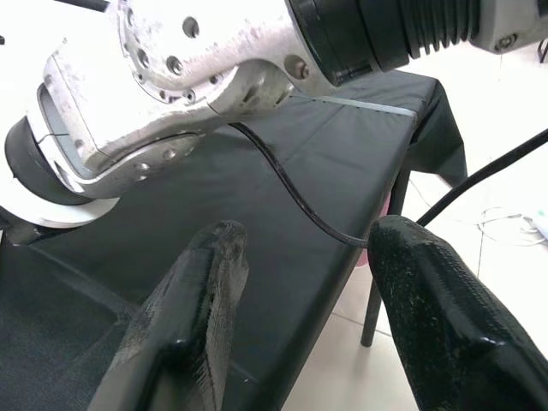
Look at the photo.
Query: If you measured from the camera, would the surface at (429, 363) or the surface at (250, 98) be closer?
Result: the surface at (429, 363)
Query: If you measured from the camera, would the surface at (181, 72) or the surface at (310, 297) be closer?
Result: the surface at (181, 72)
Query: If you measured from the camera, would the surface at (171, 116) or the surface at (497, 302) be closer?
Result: the surface at (497, 302)
